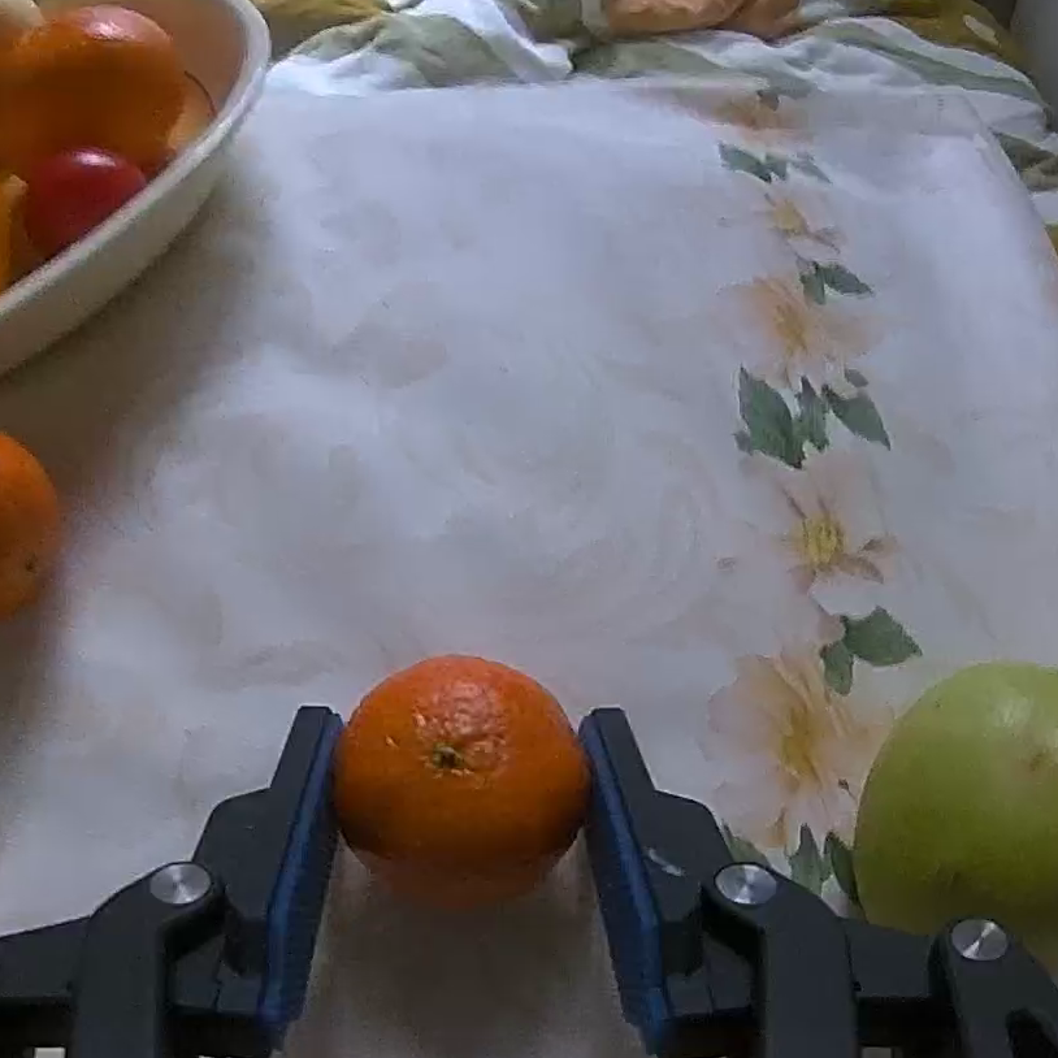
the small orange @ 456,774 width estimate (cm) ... 3
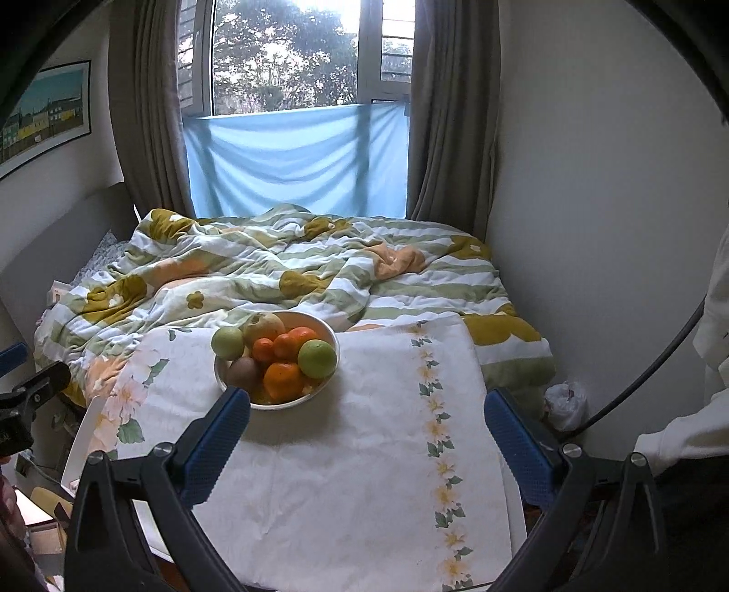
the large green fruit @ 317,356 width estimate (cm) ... 5
